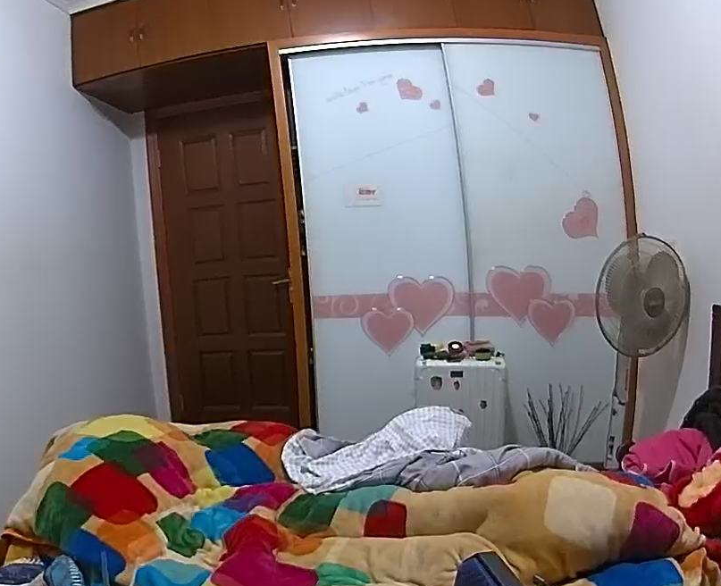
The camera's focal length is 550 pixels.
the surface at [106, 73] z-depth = 2.39 metres.
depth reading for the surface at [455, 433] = 1.32 metres.
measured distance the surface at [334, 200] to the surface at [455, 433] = 1.36 metres.
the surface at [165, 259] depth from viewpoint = 3.06 metres.
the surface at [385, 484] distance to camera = 1.05 metres.
